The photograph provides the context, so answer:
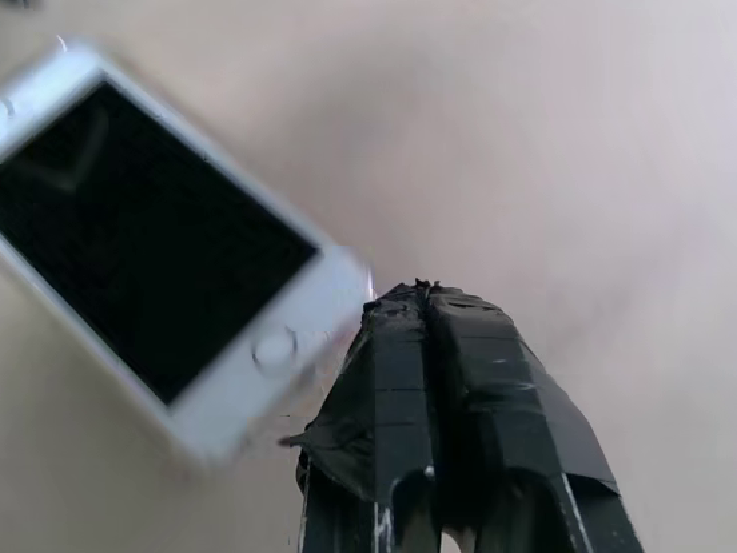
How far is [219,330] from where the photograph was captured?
127mm

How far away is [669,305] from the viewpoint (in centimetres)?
13.0

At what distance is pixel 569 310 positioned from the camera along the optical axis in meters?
0.129

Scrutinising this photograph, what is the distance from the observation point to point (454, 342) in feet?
0.229

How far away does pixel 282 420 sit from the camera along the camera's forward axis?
0.121 m

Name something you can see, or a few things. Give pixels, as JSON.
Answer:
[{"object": "phone", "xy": [150, 247]}]

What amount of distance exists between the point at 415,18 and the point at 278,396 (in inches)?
4.70

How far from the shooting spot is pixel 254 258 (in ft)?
0.441

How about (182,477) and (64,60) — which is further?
(64,60)

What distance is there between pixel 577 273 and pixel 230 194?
0.093m

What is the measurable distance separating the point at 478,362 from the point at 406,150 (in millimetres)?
90

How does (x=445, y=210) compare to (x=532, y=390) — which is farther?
(x=445, y=210)

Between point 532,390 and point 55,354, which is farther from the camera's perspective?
point 55,354

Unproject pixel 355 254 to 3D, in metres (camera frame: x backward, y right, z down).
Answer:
(-0.134, -0.003, -0.006)

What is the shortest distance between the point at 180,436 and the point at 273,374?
0.081 ft

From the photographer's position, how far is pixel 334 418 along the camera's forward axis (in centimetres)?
6.3

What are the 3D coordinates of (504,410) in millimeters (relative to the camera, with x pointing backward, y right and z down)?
(-61, 16, 15)

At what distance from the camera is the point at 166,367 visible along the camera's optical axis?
0.125 m
